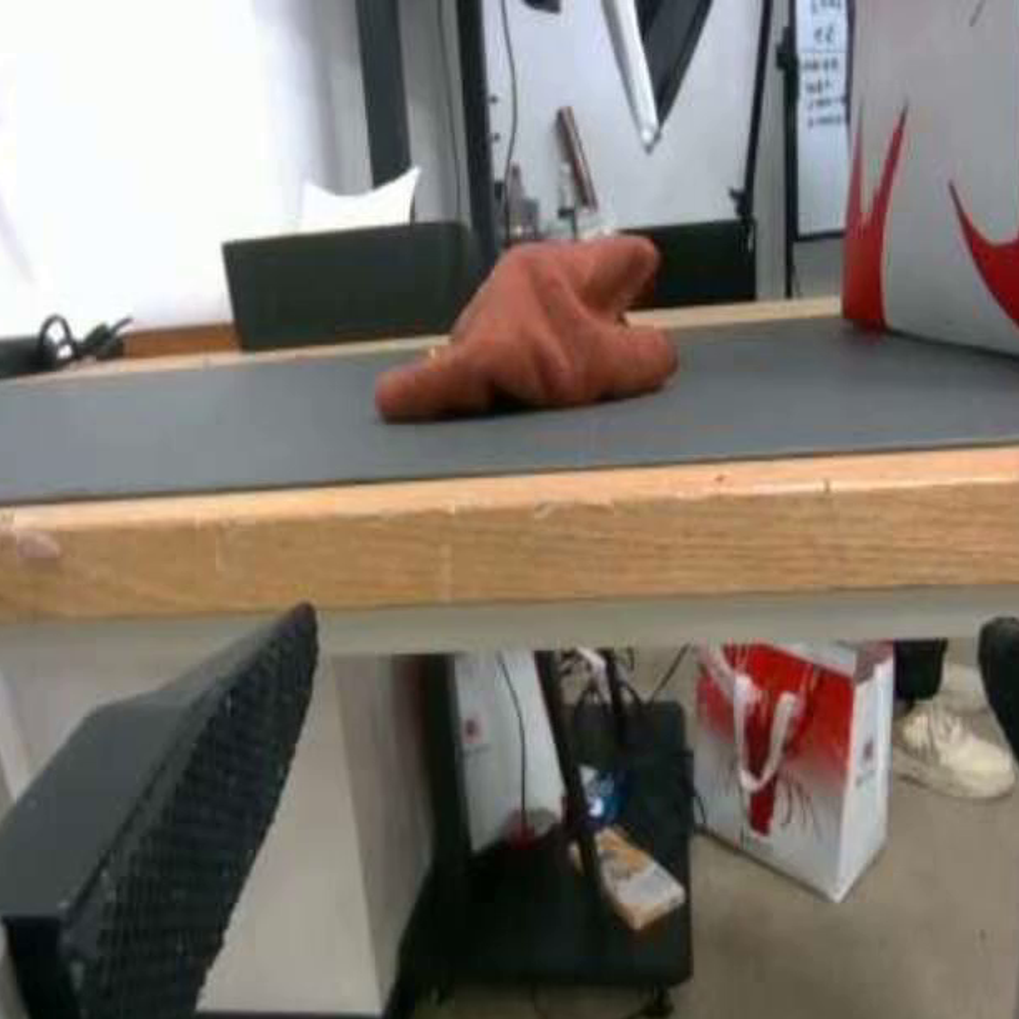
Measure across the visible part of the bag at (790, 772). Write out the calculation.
Actual span ≈ 32.3 cm
Edge pixels: (696, 772), (888, 772)
Span in pixels = 888 - 696 = 192 px
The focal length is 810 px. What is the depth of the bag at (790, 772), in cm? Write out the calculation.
Depth = focal length × actual span / span in pixels = 810 × 32.3 / 192 = 136.3 cm
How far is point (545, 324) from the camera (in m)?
0.315
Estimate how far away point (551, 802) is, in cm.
127.2
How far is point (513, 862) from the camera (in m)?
1.306
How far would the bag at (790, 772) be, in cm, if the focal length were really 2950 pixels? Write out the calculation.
Depth = focal length × actual span / span in pixels = 2950 × 32.3 / 192 = 496.3 cm
